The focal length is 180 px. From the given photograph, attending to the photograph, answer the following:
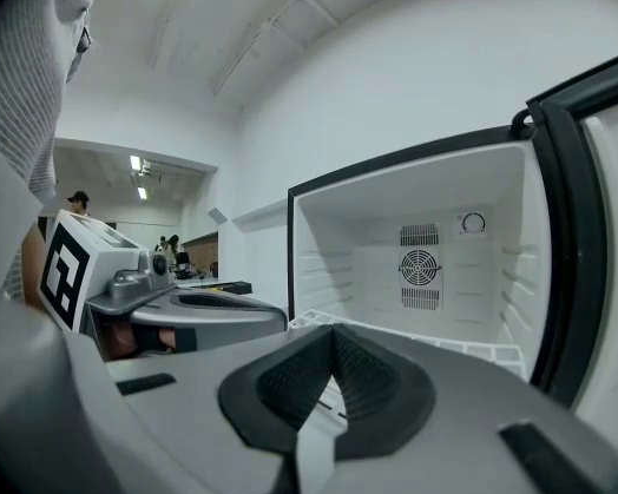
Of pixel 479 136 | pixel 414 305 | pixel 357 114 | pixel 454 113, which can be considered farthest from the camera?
pixel 357 114

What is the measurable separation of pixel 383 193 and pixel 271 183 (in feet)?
3.923

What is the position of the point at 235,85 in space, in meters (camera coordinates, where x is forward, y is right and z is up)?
(1.563, -0.925, 1.867)

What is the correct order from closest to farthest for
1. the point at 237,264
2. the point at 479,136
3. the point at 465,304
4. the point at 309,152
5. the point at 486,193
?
the point at 479,136 < the point at 486,193 < the point at 465,304 < the point at 309,152 < the point at 237,264

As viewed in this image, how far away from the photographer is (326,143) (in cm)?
93.3

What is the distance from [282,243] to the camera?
4.351 feet

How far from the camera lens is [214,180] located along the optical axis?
1883mm

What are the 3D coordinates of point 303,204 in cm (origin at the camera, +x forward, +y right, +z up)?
(35.3, -1.2, 8.6)

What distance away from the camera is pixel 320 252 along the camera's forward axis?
38.9 centimetres

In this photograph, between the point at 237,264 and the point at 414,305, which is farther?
the point at 237,264

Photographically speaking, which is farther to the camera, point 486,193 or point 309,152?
point 309,152

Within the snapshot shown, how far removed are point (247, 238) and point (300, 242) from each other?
154.6cm

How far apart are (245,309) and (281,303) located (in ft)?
3.734

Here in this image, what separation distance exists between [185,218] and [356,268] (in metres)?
4.122

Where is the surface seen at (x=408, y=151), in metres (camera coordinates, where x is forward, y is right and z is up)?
(0.182, 0.123, 0.120)

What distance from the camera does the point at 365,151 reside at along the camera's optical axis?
2.478 ft

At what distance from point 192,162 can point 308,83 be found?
1.429 metres

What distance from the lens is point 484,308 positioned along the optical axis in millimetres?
245

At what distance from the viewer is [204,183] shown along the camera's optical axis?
8.309ft

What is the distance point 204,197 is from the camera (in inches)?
100.46

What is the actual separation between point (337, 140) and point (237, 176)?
135.6 centimetres

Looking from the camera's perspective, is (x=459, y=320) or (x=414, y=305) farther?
(x=414, y=305)

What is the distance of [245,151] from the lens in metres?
1.712
